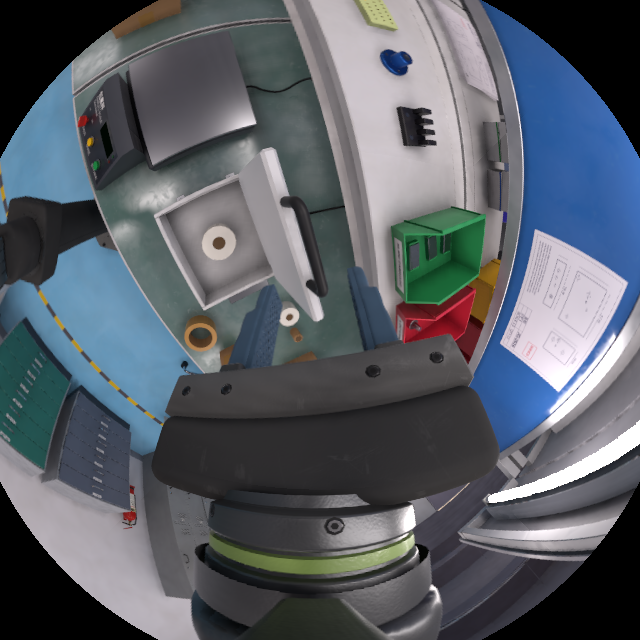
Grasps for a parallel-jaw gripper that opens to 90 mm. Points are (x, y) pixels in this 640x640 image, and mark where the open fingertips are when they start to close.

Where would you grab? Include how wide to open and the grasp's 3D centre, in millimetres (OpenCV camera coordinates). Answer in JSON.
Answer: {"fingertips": [[410, 103], [416, 151]], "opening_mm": 90, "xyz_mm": [150, -308, 224]}

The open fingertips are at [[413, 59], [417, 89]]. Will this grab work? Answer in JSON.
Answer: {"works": false, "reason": "misses"}

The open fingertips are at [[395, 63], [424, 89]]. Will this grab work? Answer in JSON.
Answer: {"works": false, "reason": "finger_hits_object"}

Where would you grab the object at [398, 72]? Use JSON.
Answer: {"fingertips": [[381, 46], [405, 77]]}

